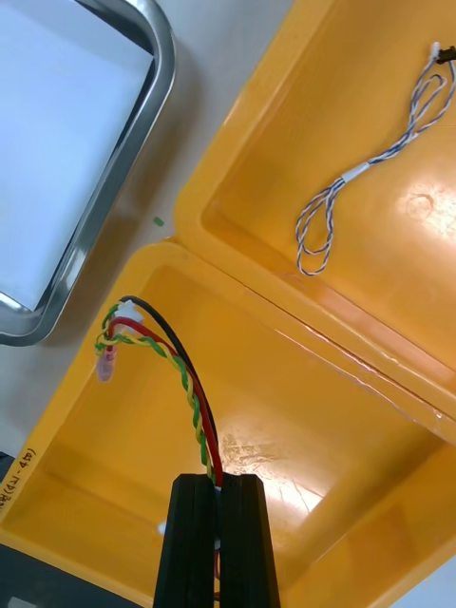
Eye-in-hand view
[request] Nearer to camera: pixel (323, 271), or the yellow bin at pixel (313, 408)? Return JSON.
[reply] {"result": "pixel (323, 271)"}
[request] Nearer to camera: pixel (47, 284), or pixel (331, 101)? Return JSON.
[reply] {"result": "pixel (331, 101)"}
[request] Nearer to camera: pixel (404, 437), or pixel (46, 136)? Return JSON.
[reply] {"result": "pixel (46, 136)"}
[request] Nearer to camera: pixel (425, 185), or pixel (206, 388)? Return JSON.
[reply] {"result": "pixel (425, 185)"}
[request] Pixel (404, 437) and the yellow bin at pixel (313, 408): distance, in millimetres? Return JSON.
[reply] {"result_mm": 92}
